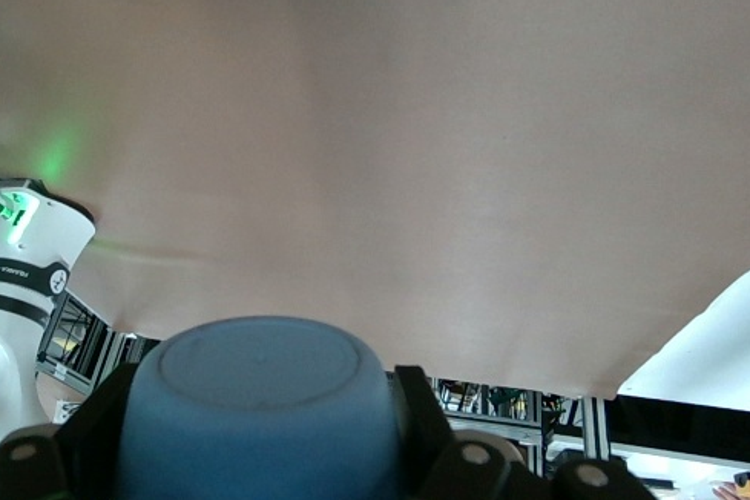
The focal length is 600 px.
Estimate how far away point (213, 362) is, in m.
0.130
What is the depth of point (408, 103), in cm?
59.1
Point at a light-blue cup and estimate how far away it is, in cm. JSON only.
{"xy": [259, 431], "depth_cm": 10.9}
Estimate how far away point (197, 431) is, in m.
0.110
